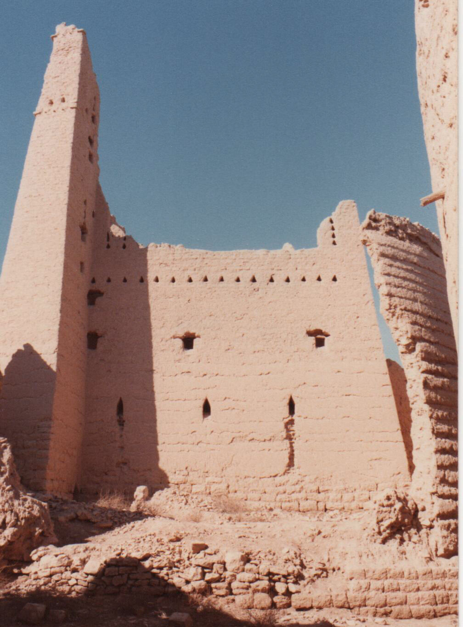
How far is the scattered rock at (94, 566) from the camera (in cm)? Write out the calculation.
Edges: (84, 566), (104, 566)
True span: about 24.9 cm
Span in pixels = 104 - 84 = 20 px
Focal length: about 530 px
Distance from the camera = focal length * true span / span in pixels = 530 * 24.9 / 20 = 659.9 cm
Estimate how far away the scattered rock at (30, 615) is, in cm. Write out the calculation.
Edges: (18, 613), (45, 613)
True span: about 27.8 cm
Span in pixels = 45 - 18 = 27 px
Distance from the camera = focal length * true span / span in pixels = 530 * 27.8 / 27 = 545.7 cm
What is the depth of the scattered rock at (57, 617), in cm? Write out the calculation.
Edges: (47, 615), (66, 615)
True span: about 19.9 cm
Span in pixels = 66 - 47 = 19 px
Distance from the camera = focal length * true span / span in pixels = 530 * 19.9 / 19 = 555.1 cm
